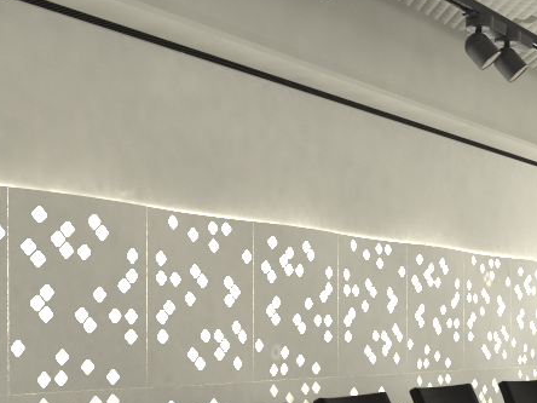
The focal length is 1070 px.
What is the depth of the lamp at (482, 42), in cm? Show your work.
Opposite edges: (484, 12), (484, 70)
True size: about 20.5 cm
Size in the image = 70 - 12 = 58 px
Depth = focal length * true size / size in the image = 1070 * 20.5 / 58 = 378.2 cm
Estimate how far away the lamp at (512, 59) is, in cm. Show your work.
Opposite edges: (509, 28), (509, 82)
True size: about 20.3 cm
Size in the image = 82 - 28 = 54 px
Depth = focal length * true size / size in the image = 1070 * 20.3 / 54 = 402.2 cm
